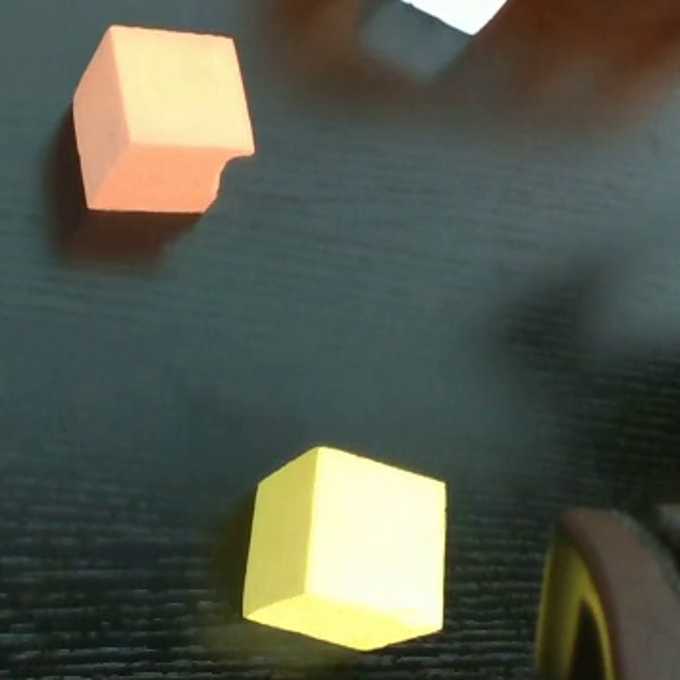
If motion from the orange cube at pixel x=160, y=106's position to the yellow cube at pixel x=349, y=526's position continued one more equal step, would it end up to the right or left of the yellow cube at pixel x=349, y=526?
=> Right.
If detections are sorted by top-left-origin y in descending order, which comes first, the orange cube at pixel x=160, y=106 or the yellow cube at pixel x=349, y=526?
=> The yellow cube.
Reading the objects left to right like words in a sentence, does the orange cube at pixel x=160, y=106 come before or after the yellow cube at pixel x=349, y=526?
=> Before.
